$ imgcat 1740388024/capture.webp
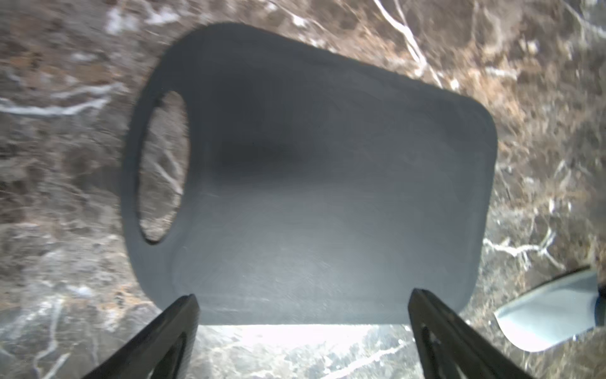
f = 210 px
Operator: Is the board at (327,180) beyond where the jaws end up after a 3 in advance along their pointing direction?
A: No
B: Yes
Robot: B
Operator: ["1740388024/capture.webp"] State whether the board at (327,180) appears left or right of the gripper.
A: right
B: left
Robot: A
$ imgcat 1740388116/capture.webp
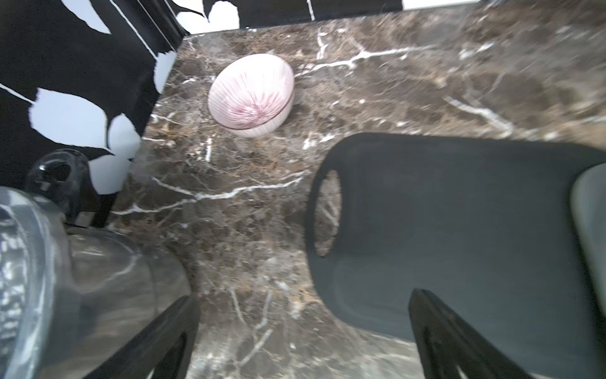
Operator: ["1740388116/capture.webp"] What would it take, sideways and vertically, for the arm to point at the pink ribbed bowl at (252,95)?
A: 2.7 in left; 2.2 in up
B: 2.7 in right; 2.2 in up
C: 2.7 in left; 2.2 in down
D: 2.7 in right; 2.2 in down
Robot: A
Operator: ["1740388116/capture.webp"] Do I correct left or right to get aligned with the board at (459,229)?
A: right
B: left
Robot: A
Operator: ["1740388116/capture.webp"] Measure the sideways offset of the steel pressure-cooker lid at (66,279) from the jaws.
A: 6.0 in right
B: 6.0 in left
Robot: B
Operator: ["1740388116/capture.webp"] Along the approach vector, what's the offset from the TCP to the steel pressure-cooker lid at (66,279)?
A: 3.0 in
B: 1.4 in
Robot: B
